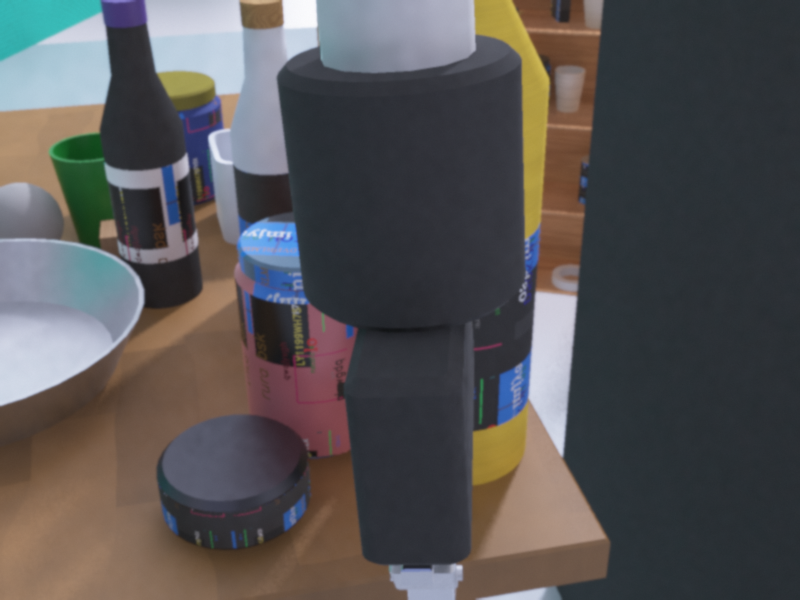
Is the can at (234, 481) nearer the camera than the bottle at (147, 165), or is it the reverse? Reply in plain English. Measured from the camera, the closer of the can at (234, 481) and the bottle at (147, 165) is the can.
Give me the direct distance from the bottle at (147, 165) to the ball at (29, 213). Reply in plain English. The ball at (29, 213) lies at a distance from the bottle at (147, 165) of about 151 millimeters.
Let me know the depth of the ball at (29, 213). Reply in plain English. The z-distance from the camera to the ball at (29, 213) is 805 millimeters.
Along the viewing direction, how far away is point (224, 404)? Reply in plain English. The image puts point (224, 404) at a depth of 662 millimeters.
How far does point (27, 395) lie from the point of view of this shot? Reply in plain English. In camera coordinates, point (27, 395) has a depth of 595 millimeters.
